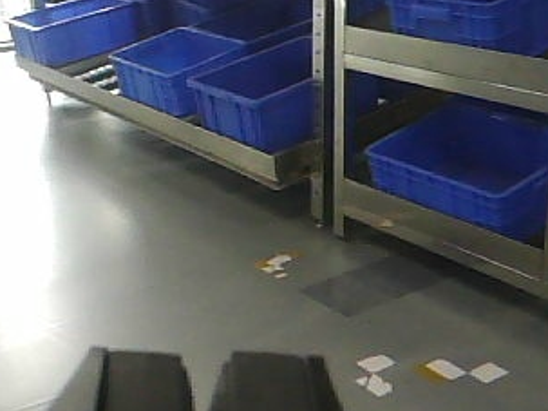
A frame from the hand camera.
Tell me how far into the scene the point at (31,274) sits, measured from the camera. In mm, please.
About 2157 millimeters
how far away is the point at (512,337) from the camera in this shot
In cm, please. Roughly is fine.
About 189 centimeters
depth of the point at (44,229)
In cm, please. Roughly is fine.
About 242 centimeters
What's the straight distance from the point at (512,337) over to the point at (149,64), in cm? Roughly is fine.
About 155 centimeters
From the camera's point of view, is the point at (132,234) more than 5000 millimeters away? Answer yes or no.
No
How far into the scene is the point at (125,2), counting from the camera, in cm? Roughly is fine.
About 338 centimeters
